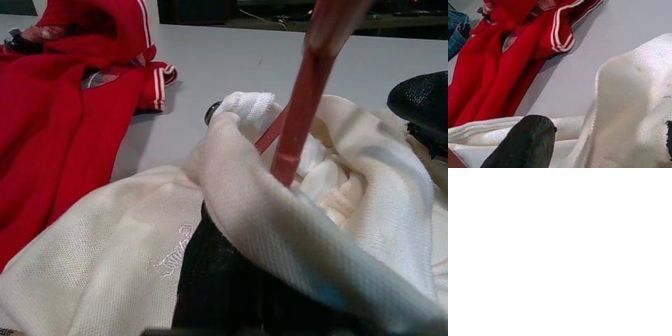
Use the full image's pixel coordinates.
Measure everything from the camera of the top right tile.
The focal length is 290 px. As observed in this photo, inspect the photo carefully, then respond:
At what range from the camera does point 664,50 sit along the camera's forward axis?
158mm

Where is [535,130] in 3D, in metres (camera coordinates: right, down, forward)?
(-0.008, 0.014, 0.089)

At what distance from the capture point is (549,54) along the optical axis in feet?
1.030

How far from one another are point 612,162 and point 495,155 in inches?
2.19

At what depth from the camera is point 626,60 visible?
0.155 m

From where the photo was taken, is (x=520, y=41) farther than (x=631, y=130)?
Yes

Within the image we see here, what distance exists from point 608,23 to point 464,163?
0.211 metres

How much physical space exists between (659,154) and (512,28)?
0.254 meters

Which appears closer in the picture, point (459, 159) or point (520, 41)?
point (459, 159)

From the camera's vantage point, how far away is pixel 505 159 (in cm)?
7.4

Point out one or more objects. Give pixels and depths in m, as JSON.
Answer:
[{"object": "white shirt", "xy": [647, 107], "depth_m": 0.136}]

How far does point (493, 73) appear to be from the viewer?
12.68 inches

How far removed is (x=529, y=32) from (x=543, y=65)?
0.041 meters

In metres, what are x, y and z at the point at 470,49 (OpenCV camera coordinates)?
(-0.106, -0.041, 0.354)

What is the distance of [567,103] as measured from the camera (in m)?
0.246

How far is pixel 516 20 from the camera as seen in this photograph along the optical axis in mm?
321

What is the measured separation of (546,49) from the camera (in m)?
0.308
